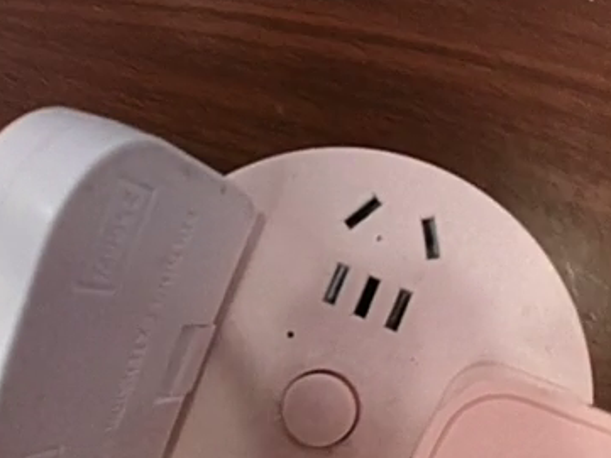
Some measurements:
Operator: How much larger is the depth of the spot at <48, 71> than that of the spot at <430, 323>?
(A) 7.1 in (B) 4.7 in (C) 3.2 in
Robot: C
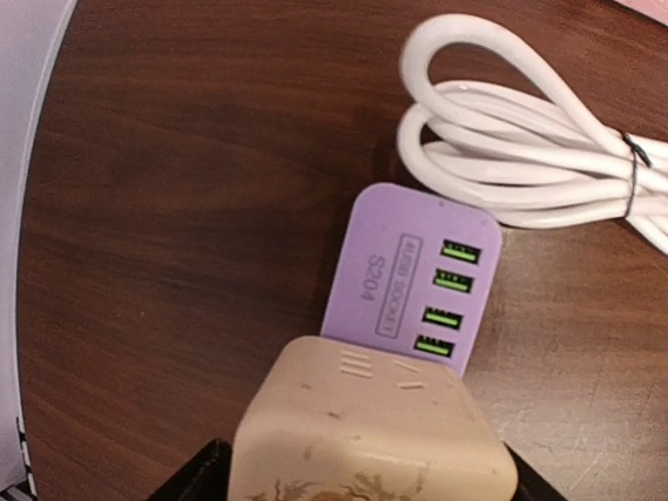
Operator: How much larger is the depth of the spot at <123, 369> than that of the spot at <397, 289>?
(A) 2.1 in (B) 1.4 in
Robot: A
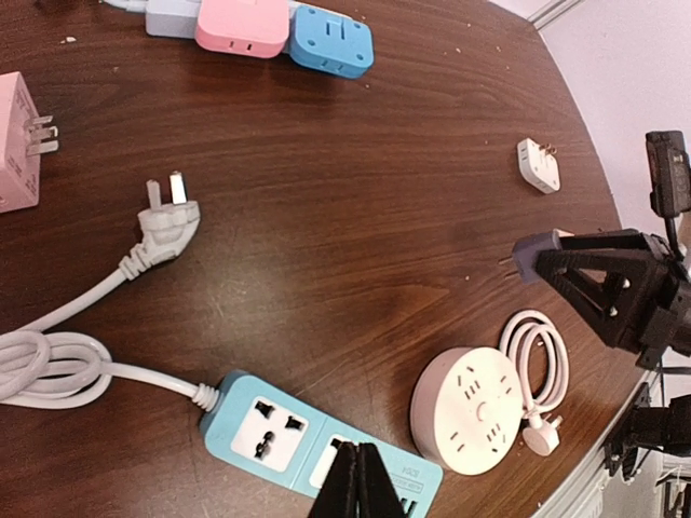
Operator: How much larger is the depth of the spot at <655, 118> than that of the spot at <203, 125>?
(A) 1.0 in (B) 9.3 in (C) 4.4 in (D) 2.1 in
Robot: B
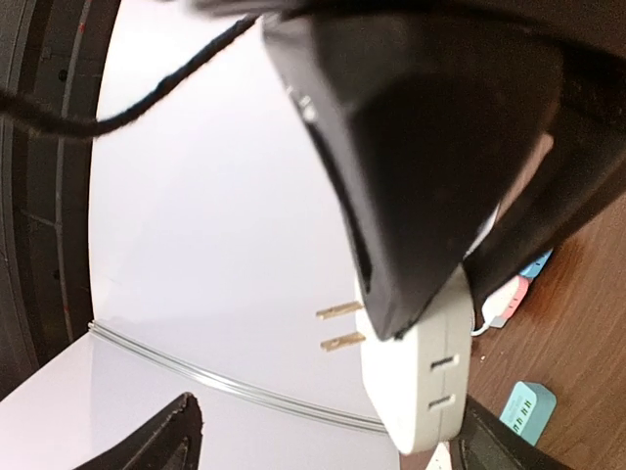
Operator: How much larger is the depth of the spot at <216, 329> than that of the spot at <470, 282>?
(A) 17.4 in (B) 44.3 in (C) 27.8 in
Robot: C
